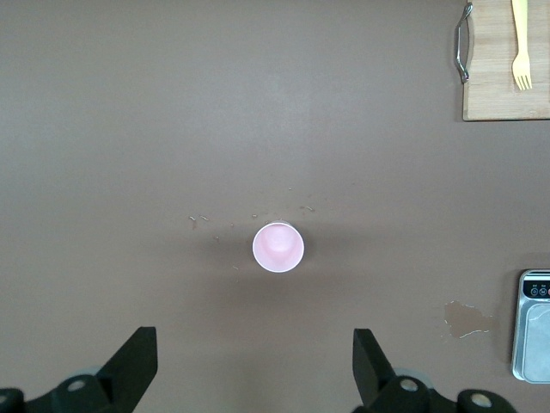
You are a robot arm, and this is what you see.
So if I just push forward from here, do I pass within 1 centimeter of the pink cup near (278, 244)? Return a boolean.
false
After going 20 centimeters forward, am I still short of the pink cup near (278, 244)? Return a boolean.
true
